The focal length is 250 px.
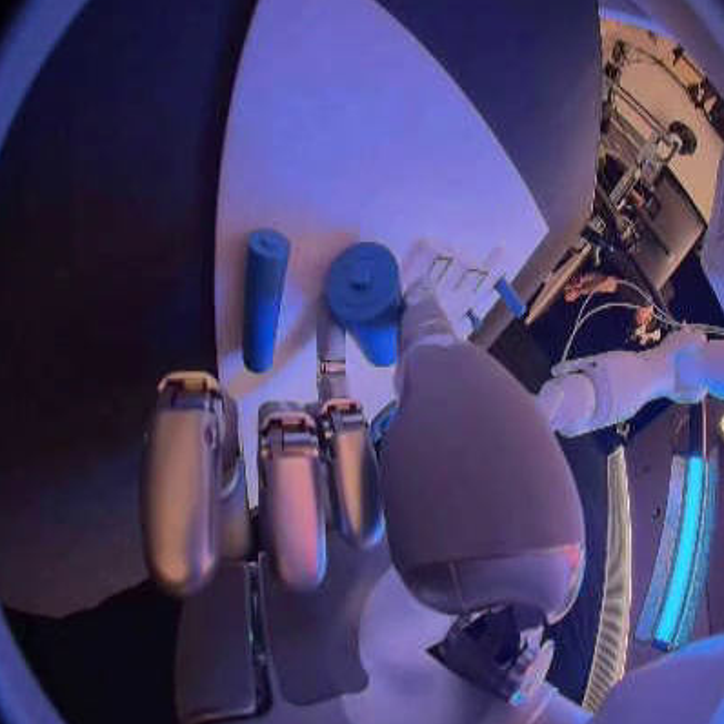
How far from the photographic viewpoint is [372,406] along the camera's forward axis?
1.002 ft

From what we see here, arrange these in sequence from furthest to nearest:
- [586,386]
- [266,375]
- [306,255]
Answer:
[586,386] > [266,375] > [306,255]

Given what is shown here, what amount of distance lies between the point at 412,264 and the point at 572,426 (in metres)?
0.401

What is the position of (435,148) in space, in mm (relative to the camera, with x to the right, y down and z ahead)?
(33, -81, 96)

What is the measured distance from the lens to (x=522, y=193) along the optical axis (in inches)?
6.41

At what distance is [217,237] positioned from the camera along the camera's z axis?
0.074 m

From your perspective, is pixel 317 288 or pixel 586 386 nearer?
pixel 317 288

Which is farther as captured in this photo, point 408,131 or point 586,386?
point 586,386

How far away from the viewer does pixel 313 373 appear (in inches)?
6.59

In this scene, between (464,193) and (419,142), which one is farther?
(464,193)

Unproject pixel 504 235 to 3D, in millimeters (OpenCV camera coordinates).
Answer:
(133, -98, 196)

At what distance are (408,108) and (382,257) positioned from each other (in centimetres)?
5.3

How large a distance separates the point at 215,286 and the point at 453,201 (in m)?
0.130

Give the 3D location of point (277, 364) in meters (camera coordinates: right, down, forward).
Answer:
(-0.049, 0.001, 0.138)

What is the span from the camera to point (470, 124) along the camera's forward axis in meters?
0.094

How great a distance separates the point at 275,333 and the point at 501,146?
0.155m

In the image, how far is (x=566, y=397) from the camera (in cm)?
32.4

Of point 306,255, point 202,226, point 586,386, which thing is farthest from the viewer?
point 586,386

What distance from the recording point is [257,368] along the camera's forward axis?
3.99 inches

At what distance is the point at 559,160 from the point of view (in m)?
0.160

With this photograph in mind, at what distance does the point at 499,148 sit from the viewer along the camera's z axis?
0.375 feet

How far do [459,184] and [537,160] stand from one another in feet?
0.342

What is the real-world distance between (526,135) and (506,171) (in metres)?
0.027
